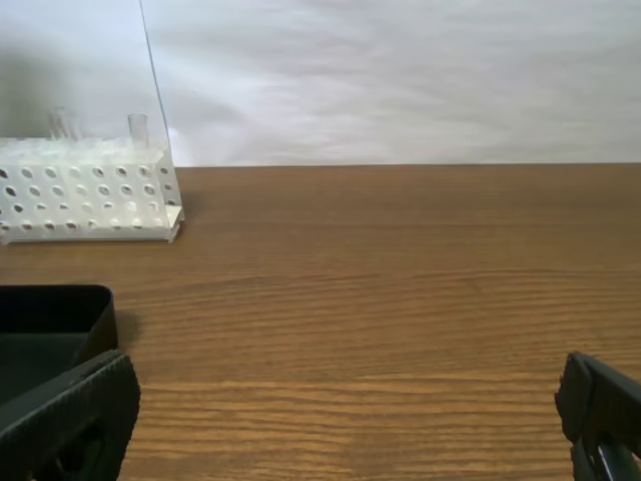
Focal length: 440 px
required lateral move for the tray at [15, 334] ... left
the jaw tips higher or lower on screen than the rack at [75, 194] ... lower
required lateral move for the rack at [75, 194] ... left
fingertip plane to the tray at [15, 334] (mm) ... 154
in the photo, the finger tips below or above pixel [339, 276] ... below
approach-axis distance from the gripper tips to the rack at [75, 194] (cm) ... 30
